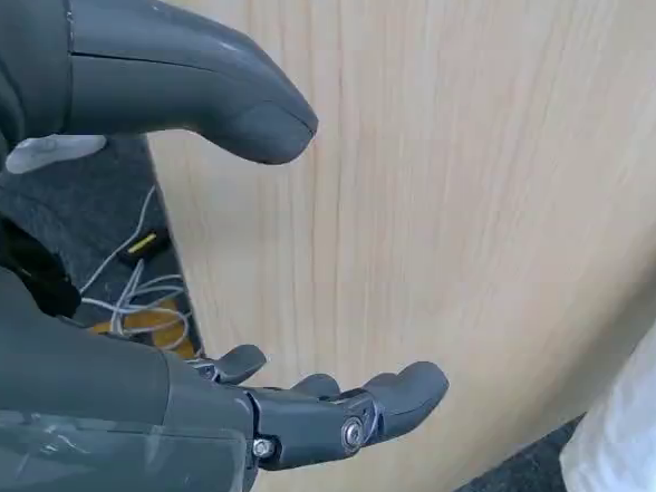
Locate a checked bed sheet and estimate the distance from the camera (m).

I don't see the checked bed sheet anywhere in the frame.

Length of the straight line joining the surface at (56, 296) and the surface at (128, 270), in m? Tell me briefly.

About 0.628 m, straight-line.

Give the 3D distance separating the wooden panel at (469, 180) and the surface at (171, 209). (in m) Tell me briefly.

They're about 0.172 m apart.

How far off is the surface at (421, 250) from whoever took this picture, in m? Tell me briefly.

Its depth is about 0.308 m.

